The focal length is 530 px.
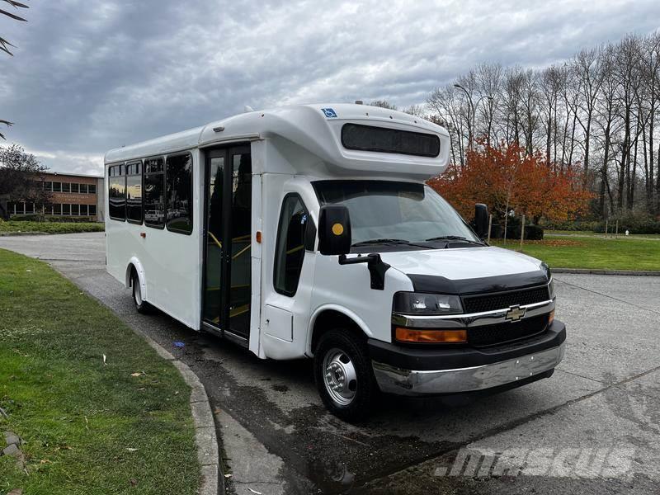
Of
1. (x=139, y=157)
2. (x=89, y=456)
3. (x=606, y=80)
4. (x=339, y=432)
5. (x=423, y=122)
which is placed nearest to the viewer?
(x=89, y=456)

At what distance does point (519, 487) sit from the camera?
11.5 feet

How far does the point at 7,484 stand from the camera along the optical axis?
294 centimetres

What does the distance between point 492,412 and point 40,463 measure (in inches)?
141

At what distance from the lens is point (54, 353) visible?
5.74 metres

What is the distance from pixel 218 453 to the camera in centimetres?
375

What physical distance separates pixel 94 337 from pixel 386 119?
4.53m

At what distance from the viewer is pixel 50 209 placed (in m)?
60.2

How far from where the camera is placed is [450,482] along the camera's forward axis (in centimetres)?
358

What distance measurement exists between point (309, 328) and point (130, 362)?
2251 mm

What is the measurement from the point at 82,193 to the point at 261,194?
70229 mm

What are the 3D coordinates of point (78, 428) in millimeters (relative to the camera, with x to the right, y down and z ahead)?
(-1832, 1320, 3859)

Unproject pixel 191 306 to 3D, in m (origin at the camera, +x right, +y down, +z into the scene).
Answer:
(-1.75, 0.75, 6.71)

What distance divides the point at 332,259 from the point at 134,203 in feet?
17.7

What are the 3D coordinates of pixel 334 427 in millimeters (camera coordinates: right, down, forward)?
(38, 1518, 4457)

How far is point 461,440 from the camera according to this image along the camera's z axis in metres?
4.22

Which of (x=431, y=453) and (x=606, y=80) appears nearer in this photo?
(x=431, y=453)

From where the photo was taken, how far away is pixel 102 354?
5953 mm

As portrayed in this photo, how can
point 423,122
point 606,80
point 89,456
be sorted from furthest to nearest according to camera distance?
point 606,80 > point 423,122 > point 89,456

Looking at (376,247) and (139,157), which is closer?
(376,247)

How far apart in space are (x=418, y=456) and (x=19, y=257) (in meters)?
14.9

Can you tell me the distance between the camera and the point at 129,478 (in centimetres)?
323

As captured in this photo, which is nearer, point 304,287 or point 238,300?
point 304,287
